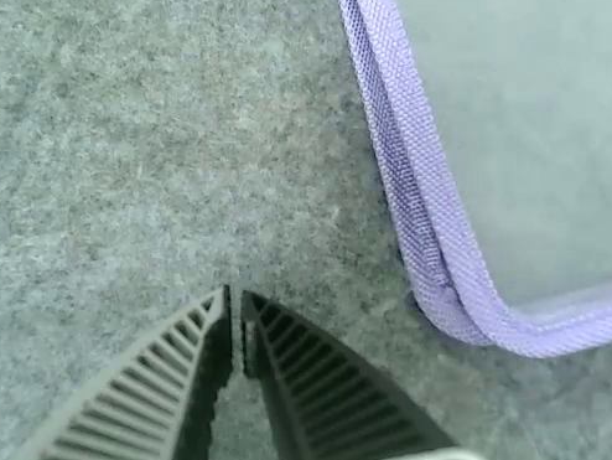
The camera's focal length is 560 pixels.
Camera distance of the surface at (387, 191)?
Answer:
The depth is 16.7 centimetres.
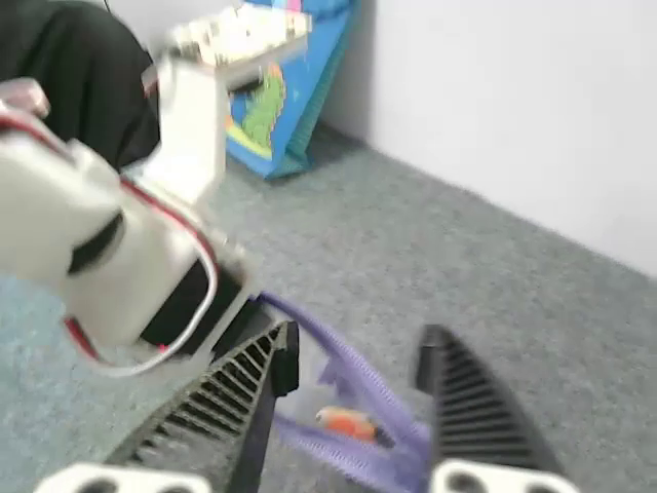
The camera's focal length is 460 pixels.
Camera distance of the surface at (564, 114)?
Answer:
The depth is 45.4 centimetres.
